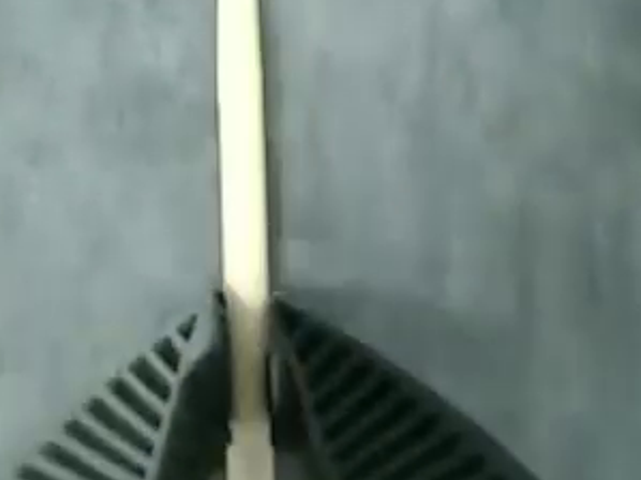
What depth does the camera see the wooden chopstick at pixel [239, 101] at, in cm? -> About 12.9 centimetres from the camera.
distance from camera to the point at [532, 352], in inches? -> Somewhere near 5.3 inches.
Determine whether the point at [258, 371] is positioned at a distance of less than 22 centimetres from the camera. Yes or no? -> yes
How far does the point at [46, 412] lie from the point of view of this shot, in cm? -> Roughly 12.5 centimetres.
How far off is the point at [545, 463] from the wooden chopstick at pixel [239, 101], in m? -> Looks like 0.065 metres.
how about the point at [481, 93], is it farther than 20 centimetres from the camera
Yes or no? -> no
